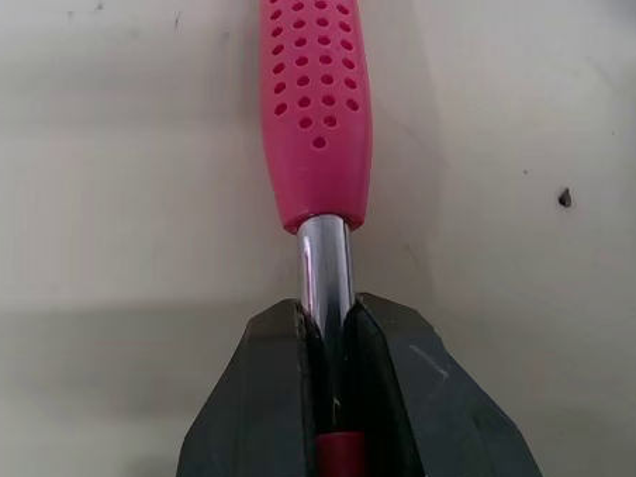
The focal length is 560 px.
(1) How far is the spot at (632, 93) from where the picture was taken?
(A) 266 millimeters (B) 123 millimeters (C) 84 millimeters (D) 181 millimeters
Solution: B
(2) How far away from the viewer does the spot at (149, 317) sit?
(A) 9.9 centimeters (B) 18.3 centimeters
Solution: A
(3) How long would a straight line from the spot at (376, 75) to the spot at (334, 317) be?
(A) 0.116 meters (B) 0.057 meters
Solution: B
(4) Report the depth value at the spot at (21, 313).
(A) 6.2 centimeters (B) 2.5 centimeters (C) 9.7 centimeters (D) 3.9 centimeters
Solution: C
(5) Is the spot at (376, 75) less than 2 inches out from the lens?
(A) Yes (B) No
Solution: B
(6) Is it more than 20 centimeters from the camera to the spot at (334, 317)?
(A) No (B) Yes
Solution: A
